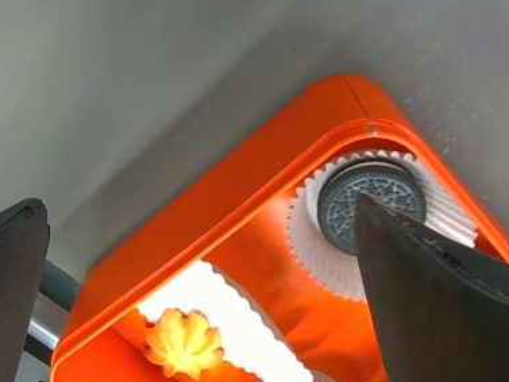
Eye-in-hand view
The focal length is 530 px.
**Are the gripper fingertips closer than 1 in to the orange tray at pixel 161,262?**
No.

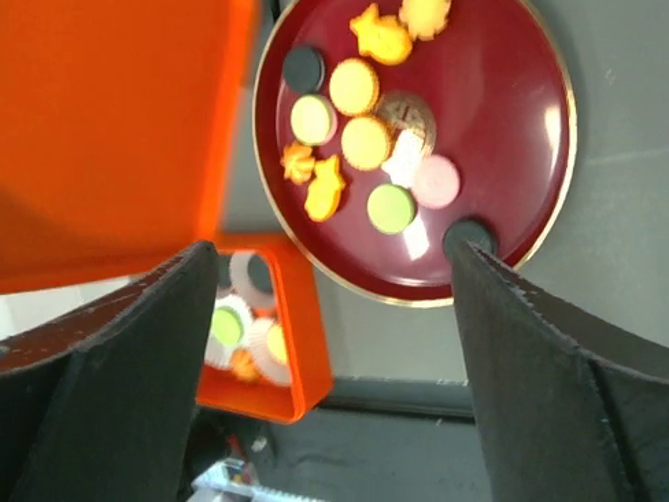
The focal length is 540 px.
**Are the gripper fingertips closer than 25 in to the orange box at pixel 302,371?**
Yes.

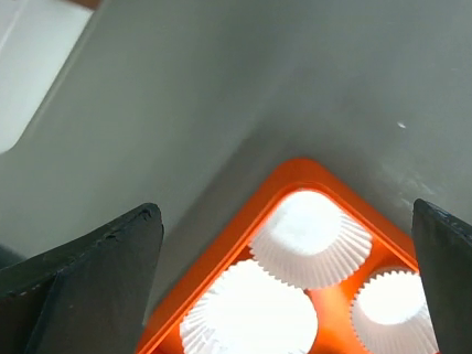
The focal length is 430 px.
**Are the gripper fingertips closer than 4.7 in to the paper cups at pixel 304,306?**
No.

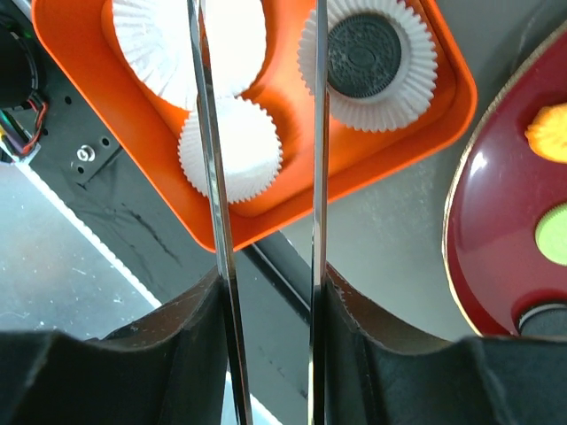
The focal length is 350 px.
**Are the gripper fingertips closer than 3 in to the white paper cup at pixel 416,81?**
No.

